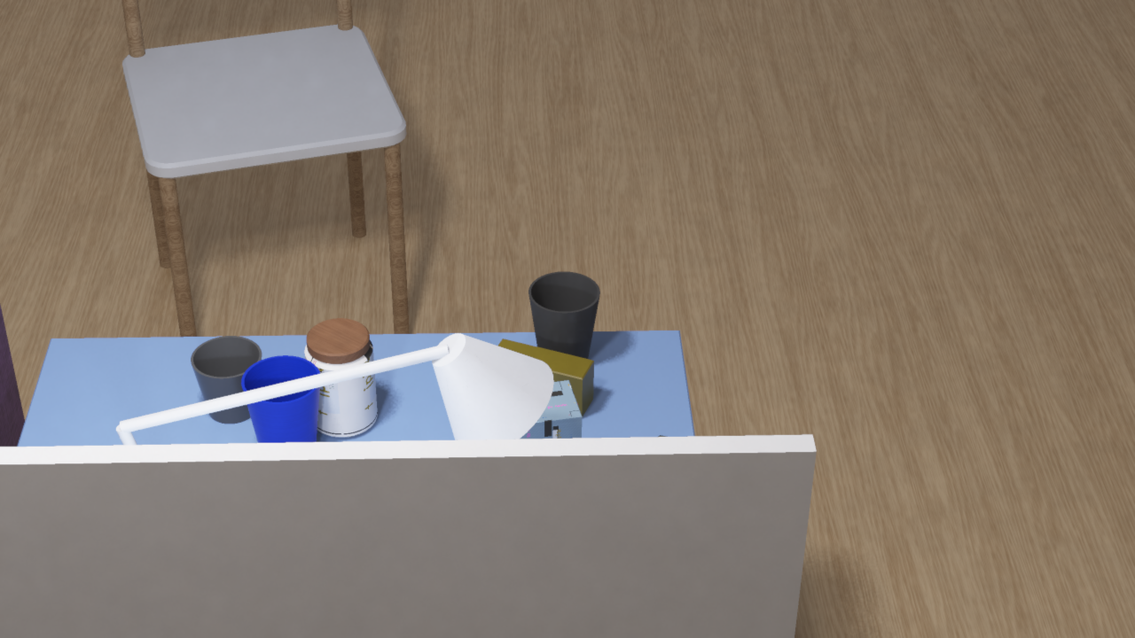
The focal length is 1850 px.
Query: Which is further into the scene, the cup at pixel (224,372) or the point at (125,213)?
Result: the point at (125,213)
Query: Does the camera see the point at (658,209) at a greater distance than the jar at pixel (348,398)? Yes or no?
Result: yes
Query: Work out how far the point at (82,327) is from the cup at pixel (224,372).
Result: 4.3 ft
Query: distance the point at (125,213) and the jar at pixel (348,398)
Result: 5.8 ft
Query: Depth of the point at (544,358) from the viewer?
Result: 7.2 ft
Query: How far does the camera sit from the point at (743,438)?
Result: 4.6 ft
